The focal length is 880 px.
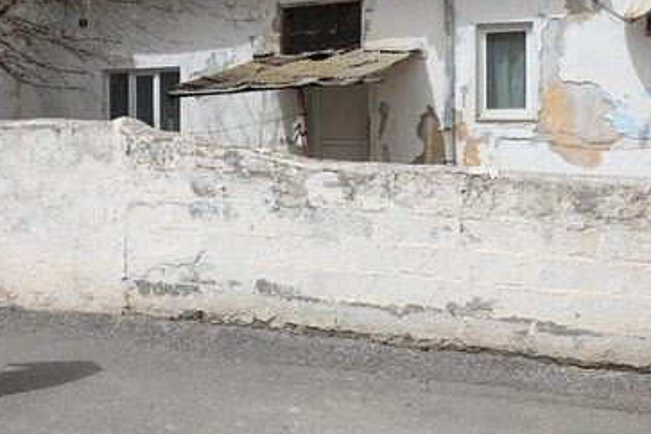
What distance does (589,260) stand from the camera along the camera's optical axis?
4.99 meters

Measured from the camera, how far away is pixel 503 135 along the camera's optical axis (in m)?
9.85

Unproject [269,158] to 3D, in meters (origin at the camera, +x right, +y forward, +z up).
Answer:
(-0.36, 5.61, 0.37)

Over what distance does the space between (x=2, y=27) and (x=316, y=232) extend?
6078 millimetres

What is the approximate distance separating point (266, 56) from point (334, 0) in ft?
3.69

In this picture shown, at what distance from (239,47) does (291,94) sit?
38.0 inches

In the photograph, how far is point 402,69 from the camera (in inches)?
407

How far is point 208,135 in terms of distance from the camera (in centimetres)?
1190

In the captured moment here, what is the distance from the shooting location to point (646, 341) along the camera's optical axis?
4.94 meters

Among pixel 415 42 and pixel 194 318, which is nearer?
pixel 194 318

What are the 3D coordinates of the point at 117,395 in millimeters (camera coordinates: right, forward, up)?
(-1091, 4680, -930)

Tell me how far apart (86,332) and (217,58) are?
6.28 m

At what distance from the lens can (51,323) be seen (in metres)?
6.07

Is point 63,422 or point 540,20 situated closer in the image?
point 63,422

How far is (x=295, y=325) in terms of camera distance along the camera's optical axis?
5.65m

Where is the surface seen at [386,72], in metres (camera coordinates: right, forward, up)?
(0.70, 10.12, 1.67)

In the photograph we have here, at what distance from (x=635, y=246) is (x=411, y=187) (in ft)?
4.21

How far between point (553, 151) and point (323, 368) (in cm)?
528

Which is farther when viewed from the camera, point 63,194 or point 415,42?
point 415,42

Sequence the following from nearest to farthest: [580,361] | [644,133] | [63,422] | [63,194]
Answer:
[63,422] → [580,361] → [63,194] → [644,133]

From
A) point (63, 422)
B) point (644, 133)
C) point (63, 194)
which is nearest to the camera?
point (63, 422)

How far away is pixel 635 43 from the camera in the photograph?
908cm

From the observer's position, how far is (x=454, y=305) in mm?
5307
